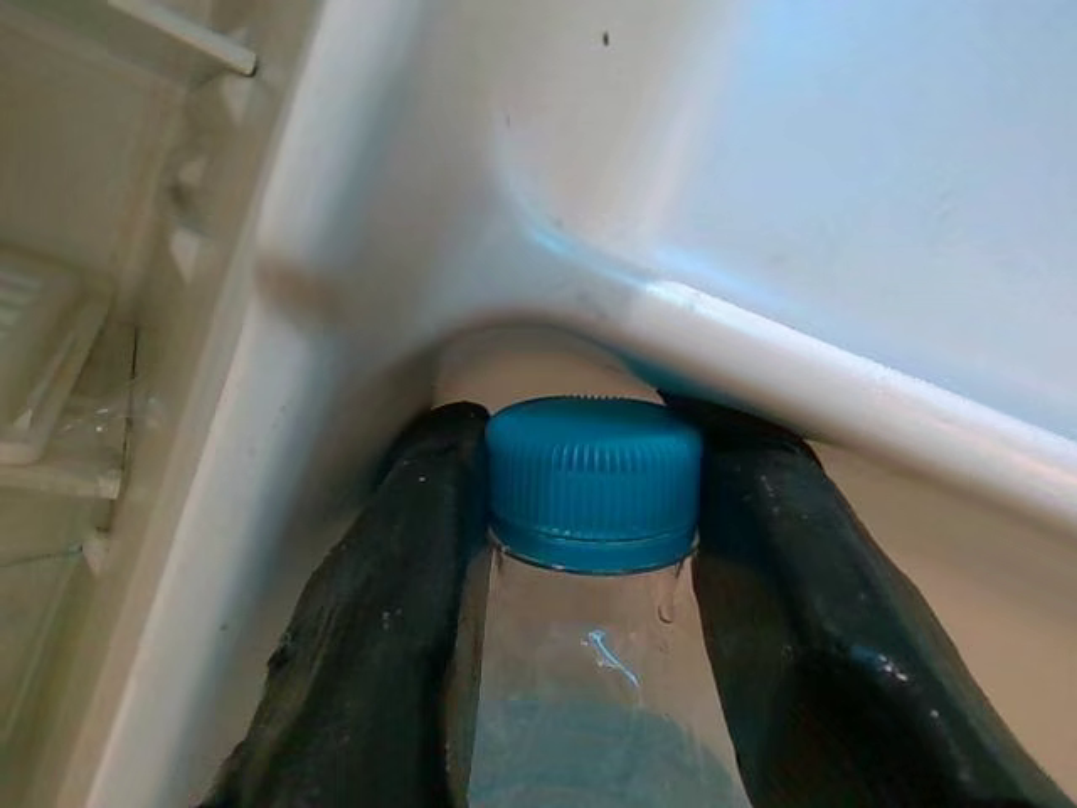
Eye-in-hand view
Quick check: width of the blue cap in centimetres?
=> approximately 2.6 centimetres
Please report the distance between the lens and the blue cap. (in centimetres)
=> approximately 7.8 centimetres
